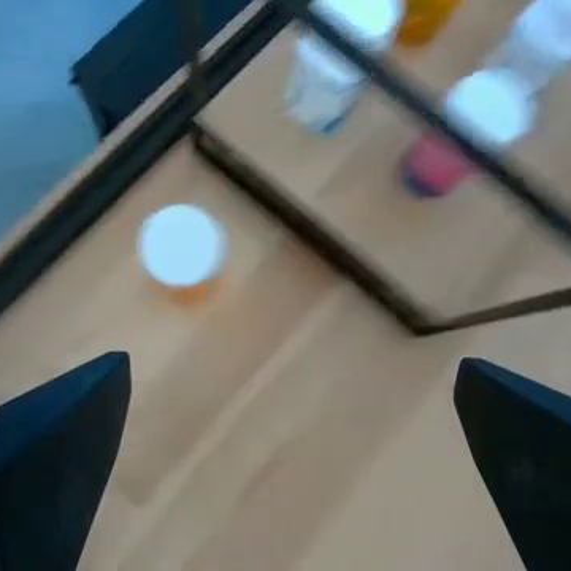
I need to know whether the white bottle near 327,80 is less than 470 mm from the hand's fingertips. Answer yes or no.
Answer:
yes
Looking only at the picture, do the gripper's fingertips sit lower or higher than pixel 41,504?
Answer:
higher
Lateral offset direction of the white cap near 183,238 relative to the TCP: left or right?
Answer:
left
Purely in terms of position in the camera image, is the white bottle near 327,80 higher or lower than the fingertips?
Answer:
higher
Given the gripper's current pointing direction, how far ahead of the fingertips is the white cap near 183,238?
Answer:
174 mm
